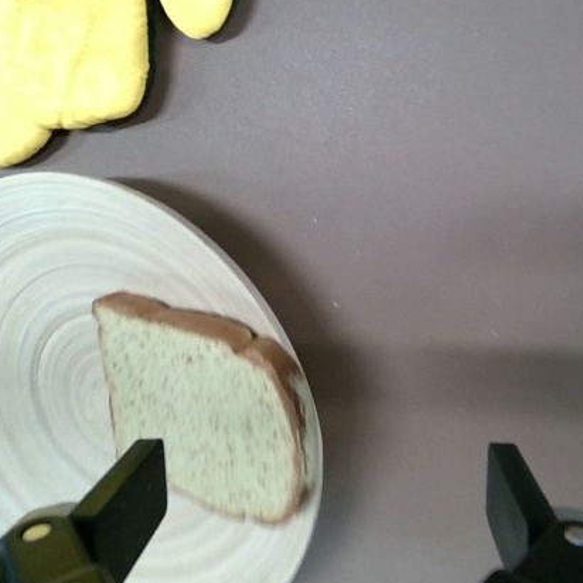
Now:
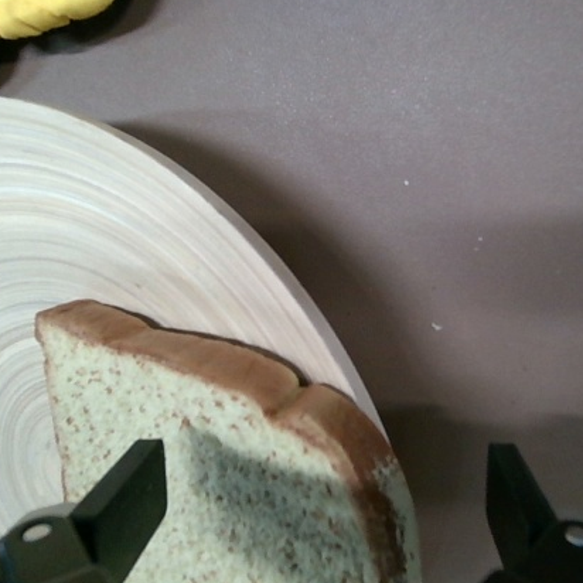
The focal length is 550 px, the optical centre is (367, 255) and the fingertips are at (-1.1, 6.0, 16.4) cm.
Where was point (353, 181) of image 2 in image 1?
[284, 219]
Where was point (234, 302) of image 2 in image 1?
[214, 291]
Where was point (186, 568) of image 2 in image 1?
[191, 444]
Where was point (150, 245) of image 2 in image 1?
[163, 259]
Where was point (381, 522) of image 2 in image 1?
[291, 402]
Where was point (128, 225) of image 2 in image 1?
[148, 247]
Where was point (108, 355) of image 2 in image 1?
[141, 324]
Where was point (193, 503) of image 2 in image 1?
[194, 404]
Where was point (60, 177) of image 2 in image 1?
[106, 218]
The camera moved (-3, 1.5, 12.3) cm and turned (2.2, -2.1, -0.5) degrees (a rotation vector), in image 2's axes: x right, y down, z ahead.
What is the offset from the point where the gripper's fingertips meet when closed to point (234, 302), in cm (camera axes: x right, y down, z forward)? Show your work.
Match in image 1: (214, 291)
Lens distortion: small, but the point shifts too little to triangulate reliably
Estimated depth ≈ 15.3 cm
Right of the camera = (x − centre x) × depth / focal length = (234 − 367) × 15.3 / 550 = -3.7 cm
Down from the camera = (y − centre y) × depth / focal length = (302 − 255) × 15.3 / 550 = 1.3 cm
From the fingertips = (right, down, depth) − fingertips = (-3.7, 1.3, 15.3) − (-1.1, 6.0, 16.4) = (-2.6, -4.7, -1.1) cm
Would closing now pinch that exact spot? no
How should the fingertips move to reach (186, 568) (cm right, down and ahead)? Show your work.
Match in image 1: (191, 444)
Lens distortion: small
With the camera's turn undone = (191, 444) rotated by (-2.2, 2.1, 0.5) degrees = (209, 464)
Shift in y = 464 − 568 = -104 px
Pixels from centre = 464 − 255 = 209 px
Depth = (focal length × move down − pixels from centre × move ahead) / shift = (550 × 1.5 − 209 × 12.3) / (-104) = (825 − 2570.7) / (-104) = -1745.7 / (-104) = 16.8 cm
Right of the camera = (x − centre x) × depth / focal length = (186 − 367) × 16.8 / 550 = -5.5 cm
Down from the camera = (y − centre y) × depth / focal length = (568 − 255) × 16.8 / 550 = 9.6 cm
From the fingertips = (right, down, depth) − fingertips = (-5.5, 9.6, 16.8) − (-1.1, 6.0, 16.4) = (-4.4, 3.6, 0.4) cm
Would closing now pinch that exact spot? no
